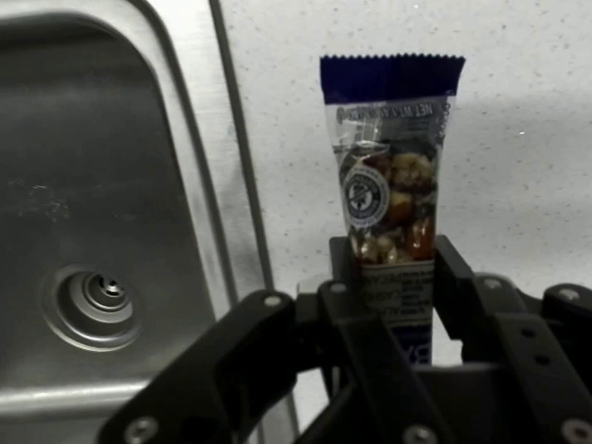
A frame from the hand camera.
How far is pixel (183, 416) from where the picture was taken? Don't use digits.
Eight centimetres.

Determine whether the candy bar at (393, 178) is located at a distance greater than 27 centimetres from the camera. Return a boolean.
False

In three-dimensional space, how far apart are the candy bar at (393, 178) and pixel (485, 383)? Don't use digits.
Seven centimetres.

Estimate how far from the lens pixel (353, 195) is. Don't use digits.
Fourteen centimetres.

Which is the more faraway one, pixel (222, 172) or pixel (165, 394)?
Pixel (222, 172).

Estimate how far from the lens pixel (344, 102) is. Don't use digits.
Fourteen centimetres.

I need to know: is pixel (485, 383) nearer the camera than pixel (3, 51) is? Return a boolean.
True

